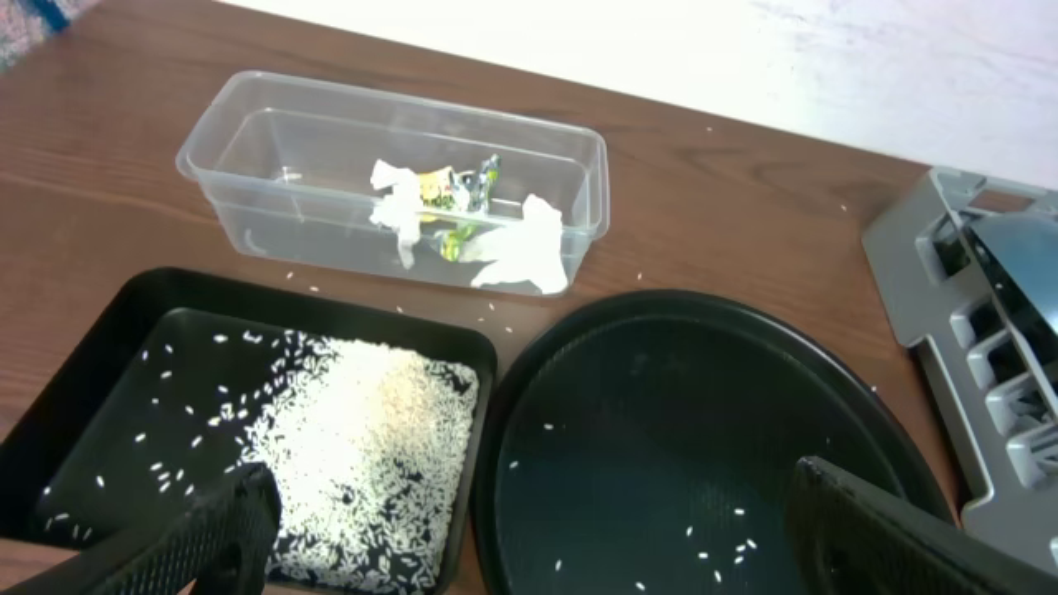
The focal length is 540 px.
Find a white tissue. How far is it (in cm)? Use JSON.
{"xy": [519, 247], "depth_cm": 43.2}
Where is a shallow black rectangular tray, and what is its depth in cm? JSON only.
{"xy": [177, 304], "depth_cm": 41.0}
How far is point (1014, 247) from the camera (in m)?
0.427
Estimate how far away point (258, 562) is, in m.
0.090
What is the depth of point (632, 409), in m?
0.429
